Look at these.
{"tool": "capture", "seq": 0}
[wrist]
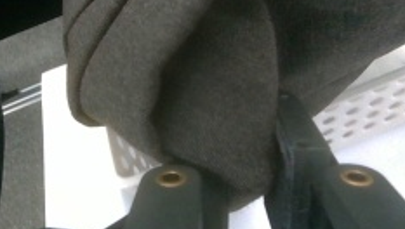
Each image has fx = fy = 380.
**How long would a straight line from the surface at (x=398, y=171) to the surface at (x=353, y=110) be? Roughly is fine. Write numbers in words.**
Sixty-seven millimetres

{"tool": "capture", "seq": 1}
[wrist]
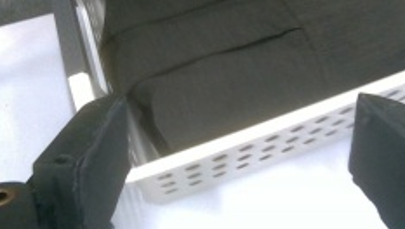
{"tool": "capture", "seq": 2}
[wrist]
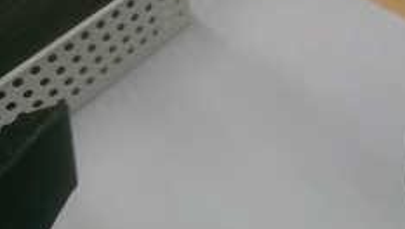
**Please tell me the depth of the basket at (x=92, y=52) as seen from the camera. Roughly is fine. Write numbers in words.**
Three hundred four millimetres

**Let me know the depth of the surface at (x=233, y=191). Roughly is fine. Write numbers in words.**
Two hundred eighty-three millimetres

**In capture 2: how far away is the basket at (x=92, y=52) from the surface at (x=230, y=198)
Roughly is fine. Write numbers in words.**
One hundred fifty-eight millimetres

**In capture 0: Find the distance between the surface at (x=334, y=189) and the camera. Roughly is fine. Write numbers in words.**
Sixty-eight millimetres

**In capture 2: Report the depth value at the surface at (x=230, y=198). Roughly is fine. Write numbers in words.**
Two hundred eighty millimetres

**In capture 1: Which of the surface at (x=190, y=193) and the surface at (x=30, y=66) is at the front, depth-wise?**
The surface at (x=190, y=193)

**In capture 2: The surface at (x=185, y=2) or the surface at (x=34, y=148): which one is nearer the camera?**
The surface at (x=34, y=148)

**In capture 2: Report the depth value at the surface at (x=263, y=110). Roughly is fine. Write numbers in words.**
Three hundred fifteen millimetres

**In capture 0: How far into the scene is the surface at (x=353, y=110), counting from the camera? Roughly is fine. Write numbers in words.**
Two hundred twenty-two millimetres

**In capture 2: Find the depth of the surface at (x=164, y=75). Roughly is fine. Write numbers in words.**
Three hundred forty-eight millimetres

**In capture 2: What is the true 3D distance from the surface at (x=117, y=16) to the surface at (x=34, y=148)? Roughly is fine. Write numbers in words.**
Two hundred forty-two millimetres

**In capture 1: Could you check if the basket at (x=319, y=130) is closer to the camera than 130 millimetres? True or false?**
False

